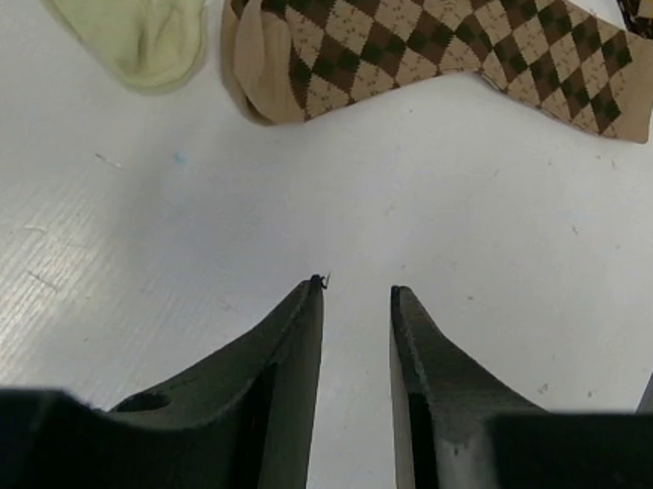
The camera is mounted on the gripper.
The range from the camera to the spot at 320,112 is 32 cm.
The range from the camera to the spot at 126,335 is 30 cm.
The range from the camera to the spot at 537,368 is 38 cm.
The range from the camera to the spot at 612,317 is 40 cm.
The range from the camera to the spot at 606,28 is 39 cm.
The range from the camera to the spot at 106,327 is 30 cm.
